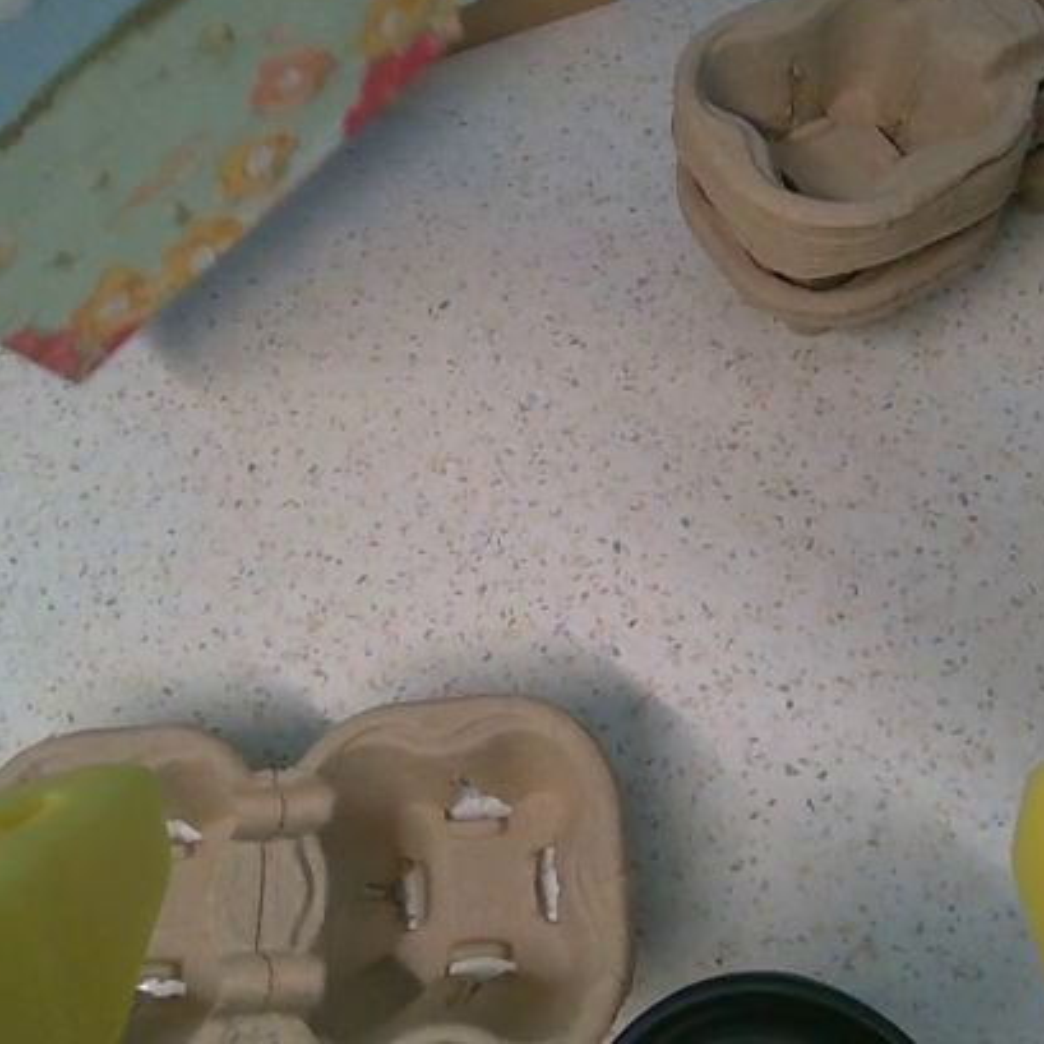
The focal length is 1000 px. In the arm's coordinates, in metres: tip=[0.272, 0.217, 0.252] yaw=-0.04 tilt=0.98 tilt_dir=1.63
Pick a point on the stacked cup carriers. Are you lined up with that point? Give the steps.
Stacked cup carriers: pixel (953, 75)
Where the gripper would land, going straight down: (704, 940)
Offset right in the image ≈ 0.104 m
Offset up in the image ≈ 0.250 m
Image right, in the arm's axes = (cos(yaw), sin(yaw)) = (cos(-0.04), sin(-0.04)) = (0.999, -0.040)
Image up, in the arm's axes = (-sin(yaw), cos(yaw)) = (0.040, 0.999)
Move = offset right * image right + offset up * image up = 0.104 * (0.999, -0.040) + 0.250 * (0.040, 0.999) = (0.114, 0.246) m
Target = tip + move = (0.272, 0.217) + (0.114, 0.246) = (0.386, 0.463) m
Length of the move = sqrt(0.114^2 + 0.246^2) = 0.271 m
Lined up (within 0.02 m)? 0.271 >= 0.02, so no
